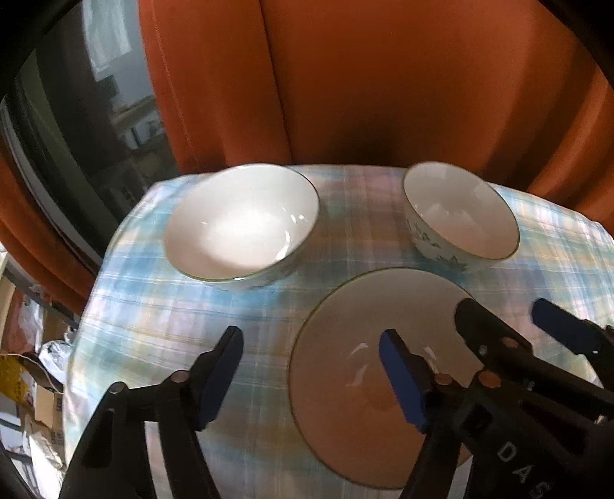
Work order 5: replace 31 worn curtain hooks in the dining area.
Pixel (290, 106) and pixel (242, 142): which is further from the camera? Pixel (242, 142)
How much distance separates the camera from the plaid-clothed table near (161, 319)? 7.7 inches
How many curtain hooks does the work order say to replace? The work order says to replace 31 curtain hooks.
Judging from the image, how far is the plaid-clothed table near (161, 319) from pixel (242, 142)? 9.3 inches
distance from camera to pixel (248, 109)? 9.0 inches
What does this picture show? A robot gripper reaches over three bowls on a table with a pale plaid cloth, in front of an orange curtain.
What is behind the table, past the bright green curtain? The curtain is orange, not green.
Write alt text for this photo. Three bowls on a plaid tablecloth with black gripper parts in the foreground.
